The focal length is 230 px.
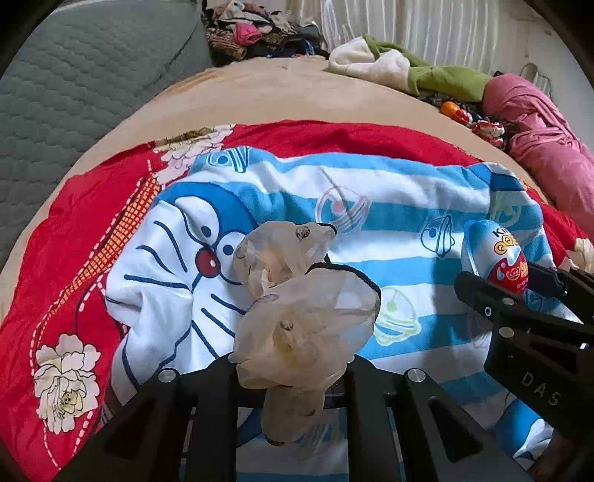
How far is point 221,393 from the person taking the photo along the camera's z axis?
0.200 ft

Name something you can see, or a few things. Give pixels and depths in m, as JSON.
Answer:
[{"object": "blue striped cloth", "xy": [390, 208], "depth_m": 0.140}, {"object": "beige gauzy scrunchie", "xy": [297, 308], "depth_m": 0.068}]

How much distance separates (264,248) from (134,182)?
20.6 cm

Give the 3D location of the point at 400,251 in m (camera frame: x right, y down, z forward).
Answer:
(0.076, -0.001, 0.151)

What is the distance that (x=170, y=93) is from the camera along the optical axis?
51.8 centimetres

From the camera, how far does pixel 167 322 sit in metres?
0.09

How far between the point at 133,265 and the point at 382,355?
142mm

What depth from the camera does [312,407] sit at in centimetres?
6.3

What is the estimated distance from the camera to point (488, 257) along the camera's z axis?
101 mm

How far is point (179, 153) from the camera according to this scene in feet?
0.77

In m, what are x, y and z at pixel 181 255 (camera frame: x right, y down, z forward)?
(-0.063, 0.001, 0.119)

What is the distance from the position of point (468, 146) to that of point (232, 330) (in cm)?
49.7

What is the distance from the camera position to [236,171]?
13.9 centimetres

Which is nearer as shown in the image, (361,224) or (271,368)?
(271,368)

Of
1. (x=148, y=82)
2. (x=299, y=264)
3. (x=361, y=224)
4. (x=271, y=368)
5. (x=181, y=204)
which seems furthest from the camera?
(x=148, y=82)

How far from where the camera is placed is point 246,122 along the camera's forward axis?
29.6 centimetres

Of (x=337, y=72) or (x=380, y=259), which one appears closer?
(x=380, y=259)

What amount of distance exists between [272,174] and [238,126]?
18.2cm
